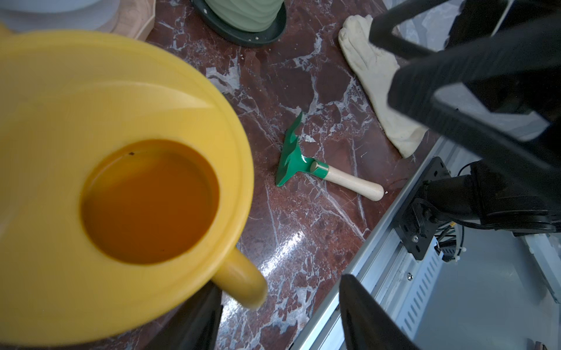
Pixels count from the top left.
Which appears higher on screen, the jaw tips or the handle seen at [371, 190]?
the handle seen at [371, 190]
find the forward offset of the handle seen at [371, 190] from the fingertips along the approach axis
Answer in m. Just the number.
0.158
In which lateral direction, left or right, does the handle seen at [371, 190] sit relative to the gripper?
right
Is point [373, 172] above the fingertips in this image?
yes
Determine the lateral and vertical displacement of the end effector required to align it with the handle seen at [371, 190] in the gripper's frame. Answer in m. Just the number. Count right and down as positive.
(0.120, 0.046)
